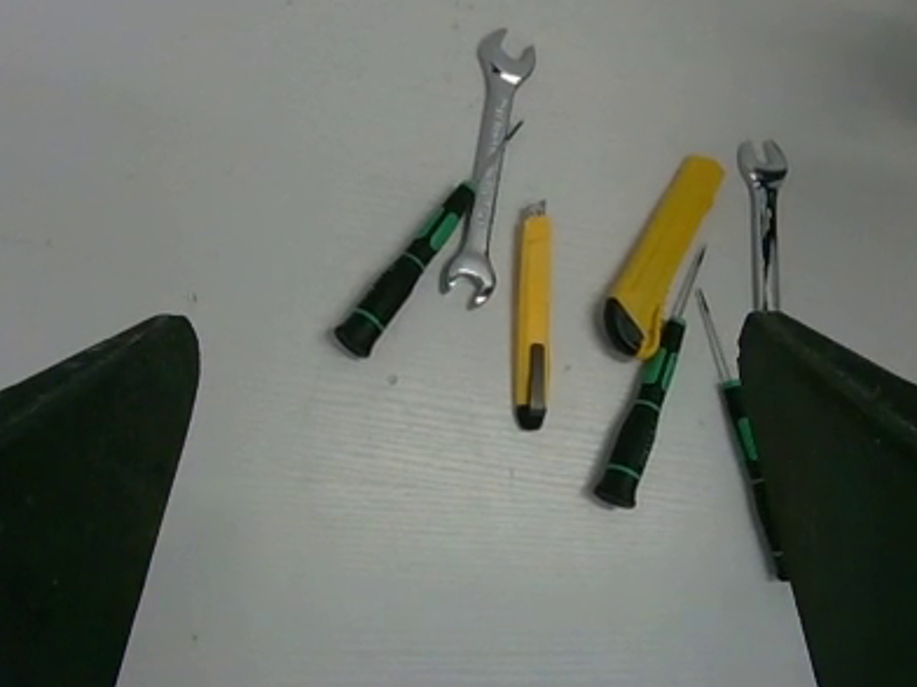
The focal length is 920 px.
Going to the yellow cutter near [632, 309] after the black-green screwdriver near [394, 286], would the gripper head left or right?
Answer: Right.
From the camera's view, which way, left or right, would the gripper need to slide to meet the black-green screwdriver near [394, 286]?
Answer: Left.
